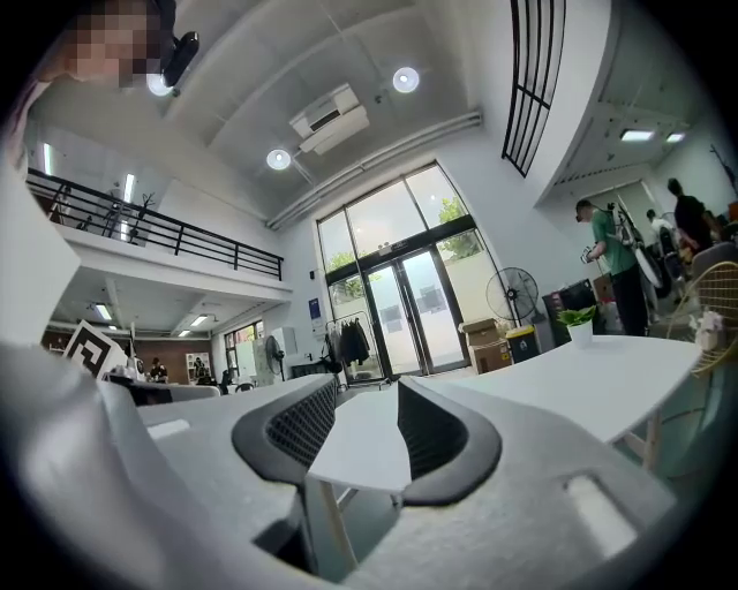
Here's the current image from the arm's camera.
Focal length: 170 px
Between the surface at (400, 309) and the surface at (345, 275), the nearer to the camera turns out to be the surface at (400, 309).
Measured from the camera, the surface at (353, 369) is 12.3 ft away.
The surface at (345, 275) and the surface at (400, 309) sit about 4.9 ft from each other.
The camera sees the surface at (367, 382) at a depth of 11.6 ft.
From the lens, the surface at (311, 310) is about 12.9 ft away.
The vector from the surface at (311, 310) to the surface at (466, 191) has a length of 13.5 ft.
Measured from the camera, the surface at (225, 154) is 10.0 ft away.
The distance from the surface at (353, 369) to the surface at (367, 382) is 1.4 ft.
